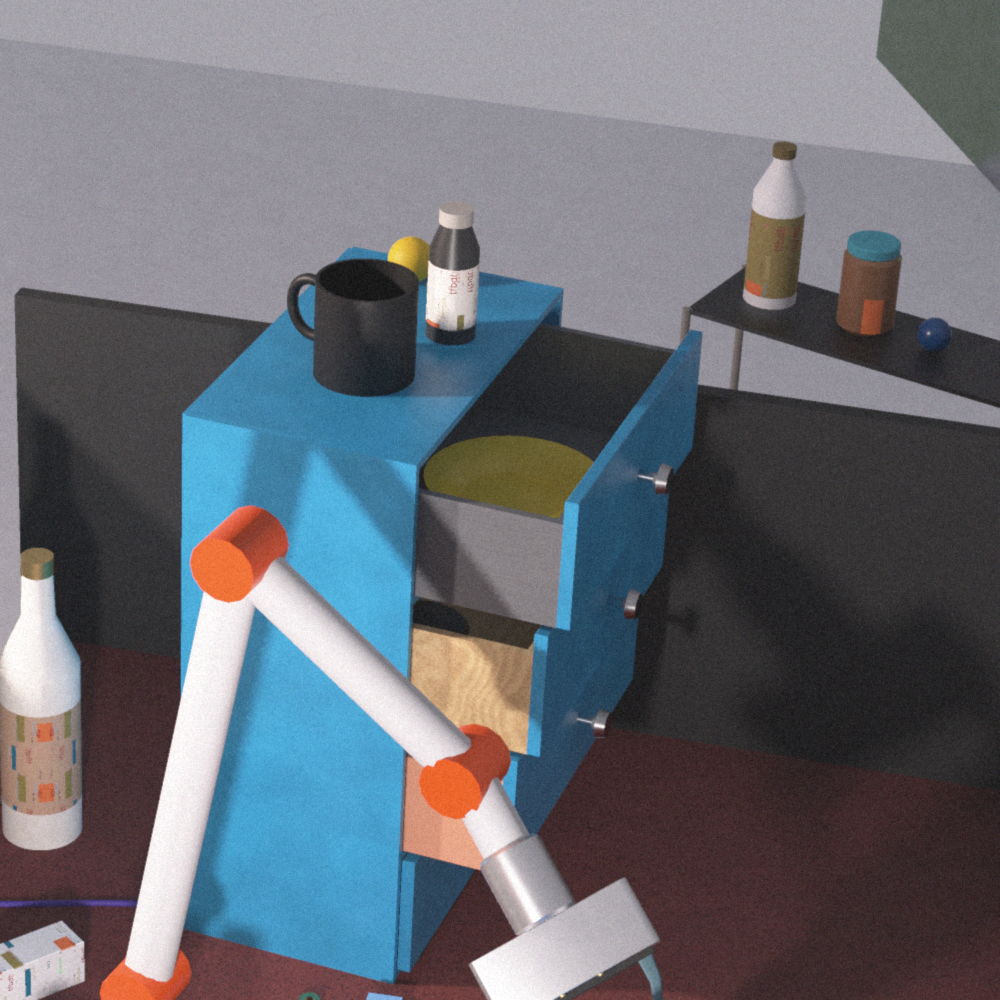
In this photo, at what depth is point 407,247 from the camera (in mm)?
2914

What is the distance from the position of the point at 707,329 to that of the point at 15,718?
3399 mm

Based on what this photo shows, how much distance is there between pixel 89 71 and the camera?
722.7cm

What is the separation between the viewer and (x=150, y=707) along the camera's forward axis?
3266mm

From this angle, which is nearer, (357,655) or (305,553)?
(357,655)

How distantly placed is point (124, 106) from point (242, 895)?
14.352 feet

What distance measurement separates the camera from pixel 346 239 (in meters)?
6.50

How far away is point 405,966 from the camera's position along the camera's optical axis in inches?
113.64

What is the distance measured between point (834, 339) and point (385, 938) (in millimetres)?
1389

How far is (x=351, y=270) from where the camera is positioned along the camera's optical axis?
9.079 ft

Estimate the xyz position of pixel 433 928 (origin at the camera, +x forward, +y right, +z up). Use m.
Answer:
(2.934, -0.061, -0.393)

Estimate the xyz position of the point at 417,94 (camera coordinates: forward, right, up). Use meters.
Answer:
(7.210, -0.186, 0.914)

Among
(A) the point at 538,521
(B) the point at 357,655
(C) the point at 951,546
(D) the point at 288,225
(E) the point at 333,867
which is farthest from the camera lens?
(D) the point at 288,225

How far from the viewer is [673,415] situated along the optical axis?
2.86 m

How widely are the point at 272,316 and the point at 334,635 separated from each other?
3.75 meters

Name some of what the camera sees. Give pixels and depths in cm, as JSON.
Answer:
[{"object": "plate", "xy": [509, 472], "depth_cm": 289.0}, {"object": "ball", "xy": [411, 255], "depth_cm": 291.1}]

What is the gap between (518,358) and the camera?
9.747 ft
